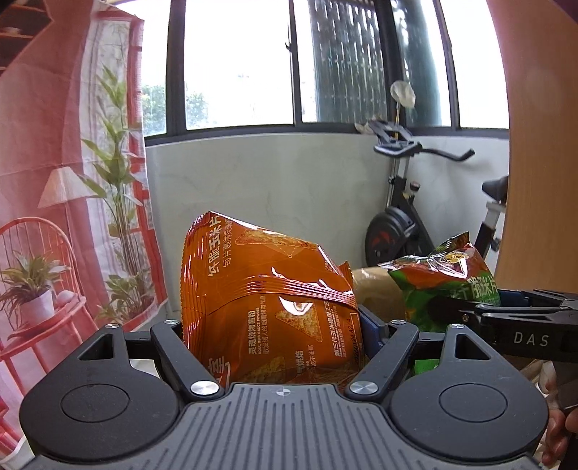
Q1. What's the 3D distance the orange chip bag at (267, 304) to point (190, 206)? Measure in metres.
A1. 1.42 meters.

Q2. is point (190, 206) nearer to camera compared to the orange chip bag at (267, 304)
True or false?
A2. False.

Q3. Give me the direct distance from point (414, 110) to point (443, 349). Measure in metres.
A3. 1.91 meters.

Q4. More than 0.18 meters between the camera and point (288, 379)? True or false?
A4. False.

